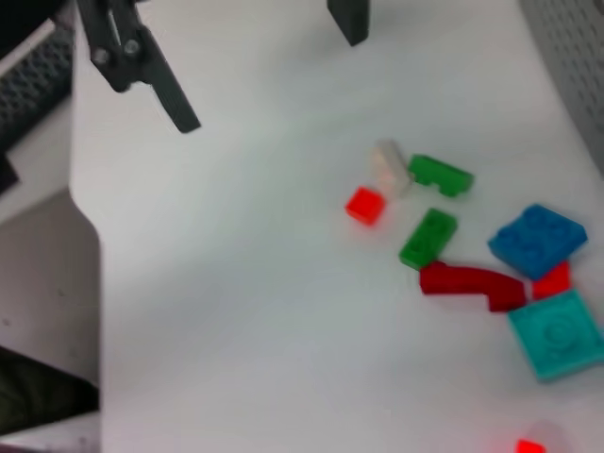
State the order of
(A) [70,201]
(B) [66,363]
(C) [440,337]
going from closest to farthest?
1. (C) [440,337]
2. (A) [70,201]
3. (B) [66,363]

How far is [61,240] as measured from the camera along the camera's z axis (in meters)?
0.76

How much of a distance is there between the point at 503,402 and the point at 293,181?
0.556ft

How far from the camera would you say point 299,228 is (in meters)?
0.33

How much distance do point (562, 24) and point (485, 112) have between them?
0.07 meters

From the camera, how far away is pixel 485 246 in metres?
0.29

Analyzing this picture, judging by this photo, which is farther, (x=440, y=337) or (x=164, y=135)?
(x=164, y=135)

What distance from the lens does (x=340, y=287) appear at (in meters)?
0.31

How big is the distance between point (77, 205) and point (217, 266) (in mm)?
125

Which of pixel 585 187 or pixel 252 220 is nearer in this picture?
pixel 585 187

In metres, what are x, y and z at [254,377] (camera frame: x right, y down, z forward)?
(-0.028, 0.077, 0.298)

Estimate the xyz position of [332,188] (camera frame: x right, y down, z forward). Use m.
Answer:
(0.015, -0.025, 0.338)

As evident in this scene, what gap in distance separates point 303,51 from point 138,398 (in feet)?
0.81

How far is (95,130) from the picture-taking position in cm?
42.6

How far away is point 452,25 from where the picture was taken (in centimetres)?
36.5

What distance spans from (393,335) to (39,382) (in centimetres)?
99.4

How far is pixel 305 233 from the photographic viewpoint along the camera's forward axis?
329mm

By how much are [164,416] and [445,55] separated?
26.7cm

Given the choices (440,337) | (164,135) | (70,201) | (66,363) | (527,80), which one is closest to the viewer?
(440,337)

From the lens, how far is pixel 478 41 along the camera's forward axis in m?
0.35

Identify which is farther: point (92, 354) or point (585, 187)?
point (92, 354)

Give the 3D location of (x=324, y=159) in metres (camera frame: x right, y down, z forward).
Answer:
(0.010, -0.043, 0.349)

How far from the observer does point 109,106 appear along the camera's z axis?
434 mm
